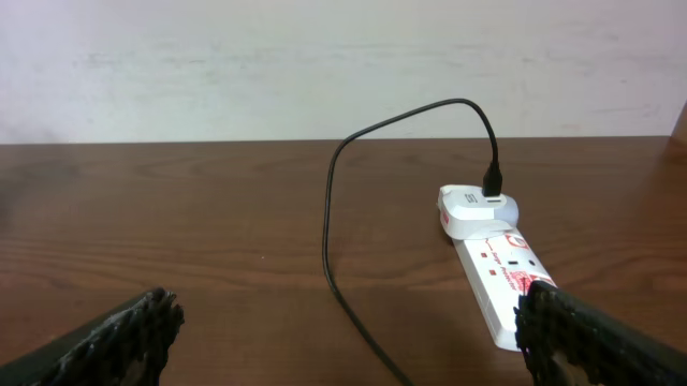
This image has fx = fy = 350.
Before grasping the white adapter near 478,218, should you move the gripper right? Yes
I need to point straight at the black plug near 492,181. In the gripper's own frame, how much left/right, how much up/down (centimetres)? Right: 14.6 cm, down: 6.0 cm
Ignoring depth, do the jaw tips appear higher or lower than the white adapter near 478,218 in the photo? Lower
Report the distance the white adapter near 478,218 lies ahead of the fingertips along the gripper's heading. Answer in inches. About 8.5 in
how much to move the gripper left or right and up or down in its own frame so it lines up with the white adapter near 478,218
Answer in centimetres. Right: 12.8 cm, down: 8.8 cm
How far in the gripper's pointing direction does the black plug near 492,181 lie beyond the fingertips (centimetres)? About 24.0 cm
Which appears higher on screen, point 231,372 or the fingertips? The fingertips
